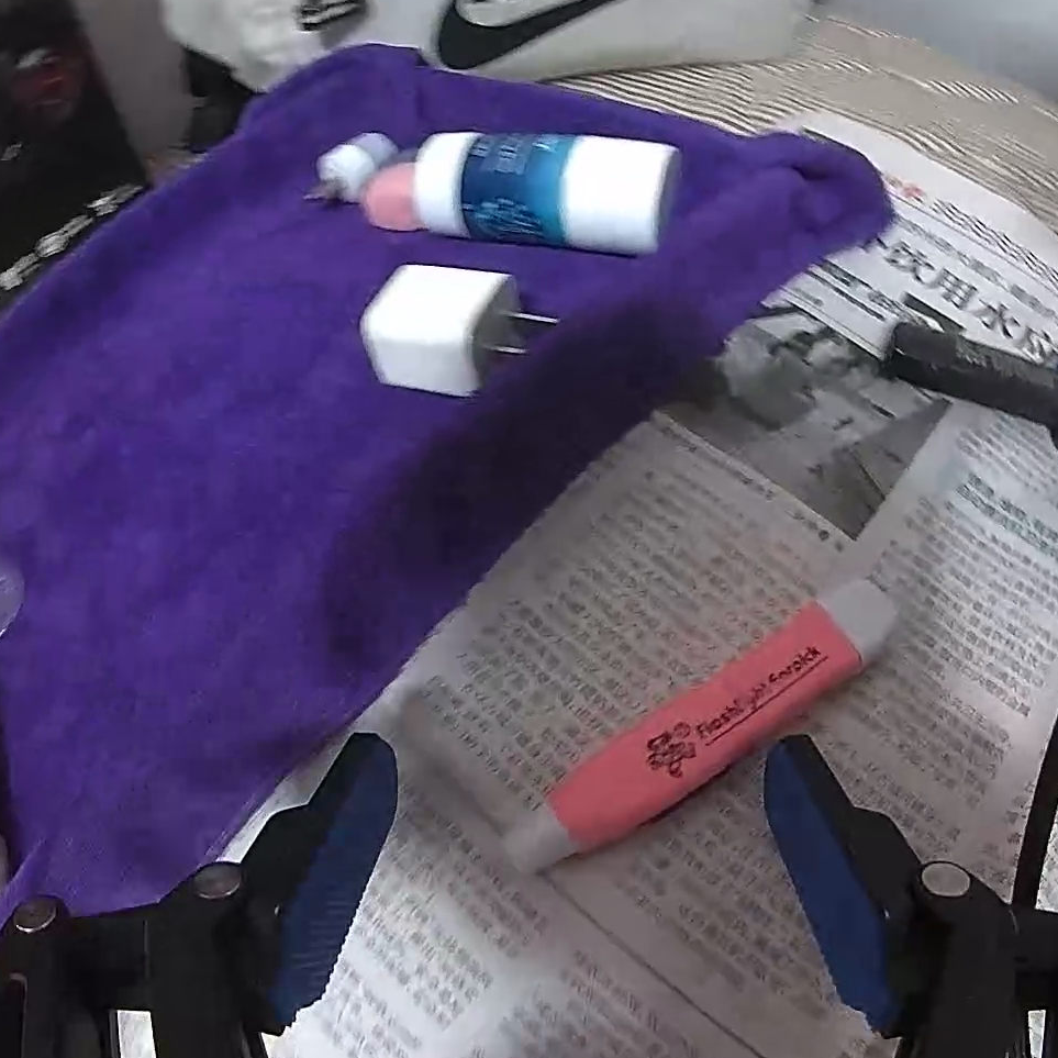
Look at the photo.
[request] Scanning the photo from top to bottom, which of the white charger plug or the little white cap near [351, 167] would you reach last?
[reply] The white charger plug.
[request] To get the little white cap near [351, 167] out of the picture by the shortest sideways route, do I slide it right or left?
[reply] Left.
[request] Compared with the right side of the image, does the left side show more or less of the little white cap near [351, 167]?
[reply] More.
